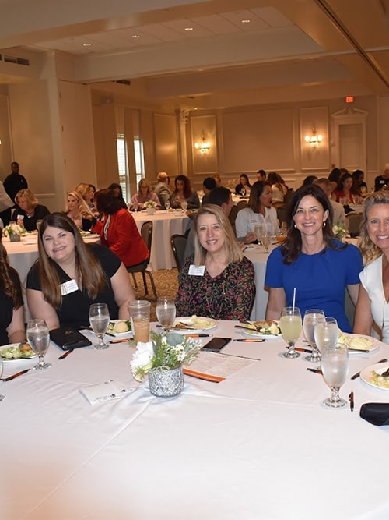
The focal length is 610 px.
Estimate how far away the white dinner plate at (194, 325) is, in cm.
260.7
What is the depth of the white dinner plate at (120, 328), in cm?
256.4
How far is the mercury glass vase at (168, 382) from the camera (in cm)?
183.5
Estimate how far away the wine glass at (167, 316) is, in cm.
235.2
